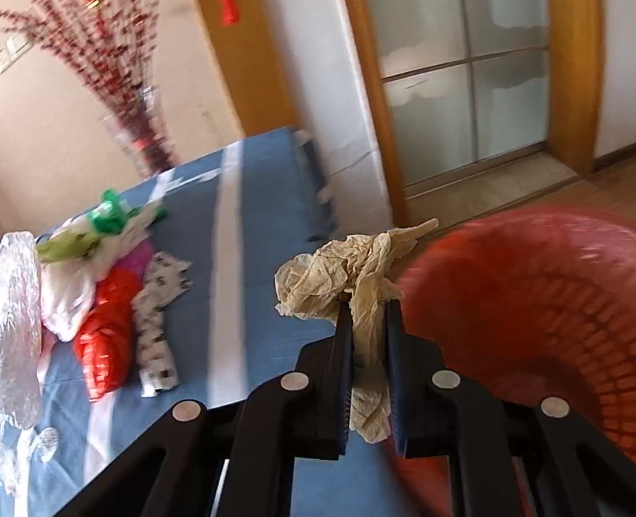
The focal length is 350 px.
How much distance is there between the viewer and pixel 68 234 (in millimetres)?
263

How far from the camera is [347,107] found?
3.060 feet

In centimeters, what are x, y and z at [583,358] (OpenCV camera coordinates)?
(30.0, 12.6, 31.4)

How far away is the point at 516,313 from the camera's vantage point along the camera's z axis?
32.5 cm

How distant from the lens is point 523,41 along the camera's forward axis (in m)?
1.094

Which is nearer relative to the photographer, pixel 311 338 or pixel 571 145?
pixel 311 338

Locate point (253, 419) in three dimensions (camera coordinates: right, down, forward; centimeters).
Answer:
(-1.4, 3.3, 6.8)

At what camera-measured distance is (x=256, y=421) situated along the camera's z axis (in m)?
0.067

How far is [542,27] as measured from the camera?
1.050 meters

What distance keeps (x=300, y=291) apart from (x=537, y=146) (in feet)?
5.954

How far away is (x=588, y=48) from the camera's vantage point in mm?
877

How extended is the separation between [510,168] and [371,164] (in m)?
0.861

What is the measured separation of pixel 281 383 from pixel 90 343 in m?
0.252

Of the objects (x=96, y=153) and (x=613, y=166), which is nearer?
(x=96, y=153)

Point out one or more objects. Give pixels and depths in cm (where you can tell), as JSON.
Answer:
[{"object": "blue striped bedspread", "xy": [257, 241], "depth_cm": 34.6}, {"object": "black-and-white printed wrapper", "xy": [157, 339], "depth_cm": 26.9}, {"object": "red plastic bag", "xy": [105, 350], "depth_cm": 23.9}, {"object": "white bag", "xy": [65, 299]}, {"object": "crumpled beige paper wad", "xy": [354, 267], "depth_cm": 10.5}]

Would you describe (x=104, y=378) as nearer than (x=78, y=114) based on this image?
Yes

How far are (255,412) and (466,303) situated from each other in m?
0.261

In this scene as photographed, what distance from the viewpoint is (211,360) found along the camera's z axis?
0.255 meters
